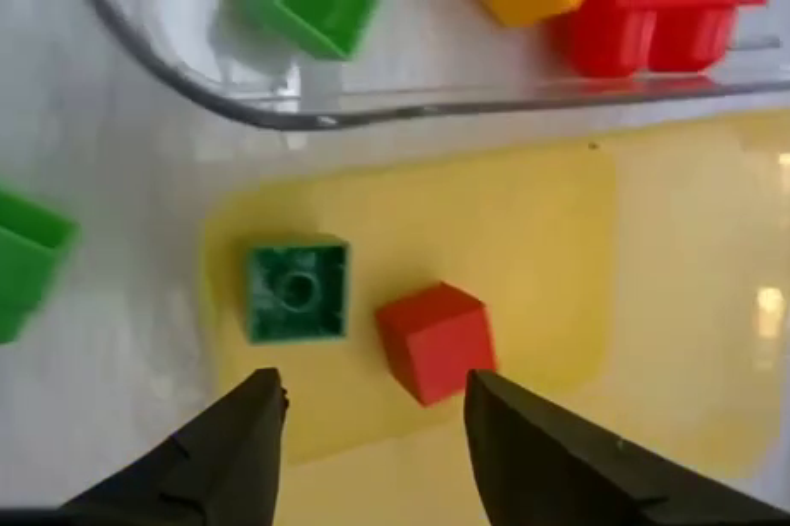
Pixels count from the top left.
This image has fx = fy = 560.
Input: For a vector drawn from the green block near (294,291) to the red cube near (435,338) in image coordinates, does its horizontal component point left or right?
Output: Right
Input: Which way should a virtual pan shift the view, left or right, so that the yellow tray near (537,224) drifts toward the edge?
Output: Left
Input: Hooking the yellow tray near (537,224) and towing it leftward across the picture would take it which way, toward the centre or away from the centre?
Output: Toward the centre
